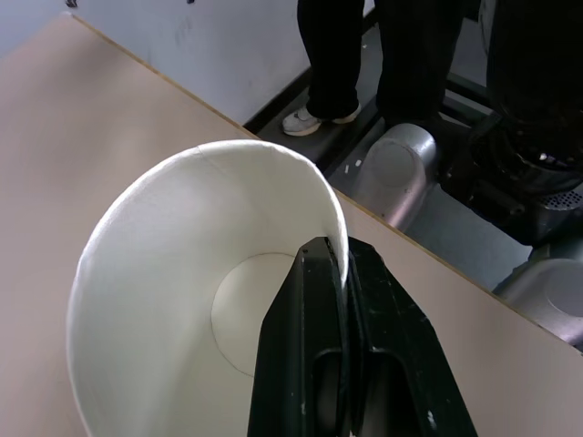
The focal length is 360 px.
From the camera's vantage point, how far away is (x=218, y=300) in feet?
0.47

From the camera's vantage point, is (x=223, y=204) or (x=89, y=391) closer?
(x=89, y=391)

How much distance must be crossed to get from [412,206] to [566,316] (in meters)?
0.19

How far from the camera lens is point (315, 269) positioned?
0.239ft

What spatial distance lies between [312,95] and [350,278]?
3.534 feet

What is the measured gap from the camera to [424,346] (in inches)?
2.38

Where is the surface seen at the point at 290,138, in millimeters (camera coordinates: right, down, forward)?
(-6, -256, 1134)

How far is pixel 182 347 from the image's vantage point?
0.400 feet

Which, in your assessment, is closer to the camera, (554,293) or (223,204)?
(223,204)

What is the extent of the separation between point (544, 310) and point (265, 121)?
944 millimetres

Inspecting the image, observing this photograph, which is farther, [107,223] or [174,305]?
[174,305]

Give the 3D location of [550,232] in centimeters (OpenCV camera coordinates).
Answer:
(27.5, 1.4, 37.6)

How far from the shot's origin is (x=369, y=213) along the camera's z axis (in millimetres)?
302

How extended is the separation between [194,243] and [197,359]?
0.137 feet

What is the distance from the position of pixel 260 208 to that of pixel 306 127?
102.7 centimetres

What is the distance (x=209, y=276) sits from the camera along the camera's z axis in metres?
0.14

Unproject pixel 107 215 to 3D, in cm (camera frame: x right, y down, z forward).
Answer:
(-4.3, -0.1, 8.4)

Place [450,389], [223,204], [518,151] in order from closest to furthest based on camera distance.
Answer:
[450,389], [223,204], [518,151]

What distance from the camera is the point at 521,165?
343 mm

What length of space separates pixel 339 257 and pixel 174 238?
0.06m

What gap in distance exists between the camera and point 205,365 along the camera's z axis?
12.7cm

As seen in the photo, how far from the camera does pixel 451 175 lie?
1.356 ft

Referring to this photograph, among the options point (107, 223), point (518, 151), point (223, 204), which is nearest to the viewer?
point (107, 223)
